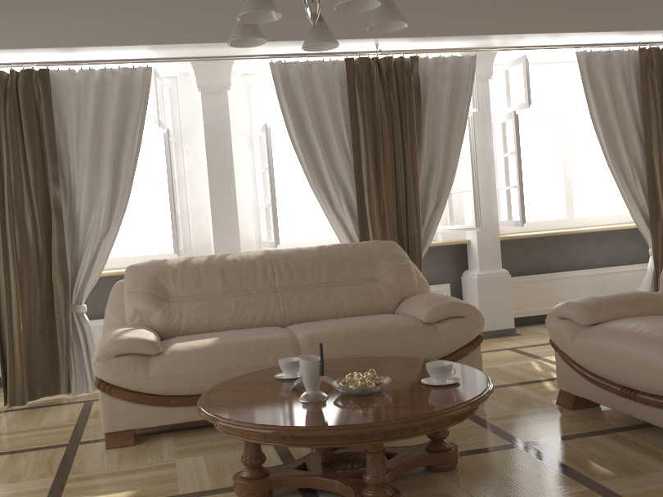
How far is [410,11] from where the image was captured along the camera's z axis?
5174 millimetres

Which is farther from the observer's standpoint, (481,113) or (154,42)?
(481,113)

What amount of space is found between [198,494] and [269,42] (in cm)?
318

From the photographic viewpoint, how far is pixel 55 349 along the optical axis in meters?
4.84

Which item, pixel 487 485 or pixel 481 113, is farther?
pixel 481 113

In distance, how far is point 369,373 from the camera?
2776 mm

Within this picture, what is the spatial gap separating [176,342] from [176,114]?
8.45 ft

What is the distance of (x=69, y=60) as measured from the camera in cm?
471

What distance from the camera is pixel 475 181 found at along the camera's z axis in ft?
18.7

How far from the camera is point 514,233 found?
257 inches

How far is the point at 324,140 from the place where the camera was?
5.26m

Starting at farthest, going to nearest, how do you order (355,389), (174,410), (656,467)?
1. (174,410)
2. (656,467)
3. (355,389)

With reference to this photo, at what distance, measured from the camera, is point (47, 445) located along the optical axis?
372cm

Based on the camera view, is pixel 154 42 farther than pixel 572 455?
Yes

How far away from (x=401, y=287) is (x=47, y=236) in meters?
2.36

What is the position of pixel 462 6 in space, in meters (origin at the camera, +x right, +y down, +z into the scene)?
(0.94, -1.75, 5.27)

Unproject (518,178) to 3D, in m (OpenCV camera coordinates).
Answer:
(1.47, -0.55, 5.77)

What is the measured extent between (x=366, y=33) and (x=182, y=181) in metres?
1.87

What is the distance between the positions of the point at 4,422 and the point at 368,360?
2387mm

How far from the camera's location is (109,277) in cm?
557

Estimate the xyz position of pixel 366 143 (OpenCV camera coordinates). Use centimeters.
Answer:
(25, -75, 516)

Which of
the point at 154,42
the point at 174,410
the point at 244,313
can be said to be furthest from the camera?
the point at 154,42

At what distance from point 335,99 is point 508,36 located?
1375mm
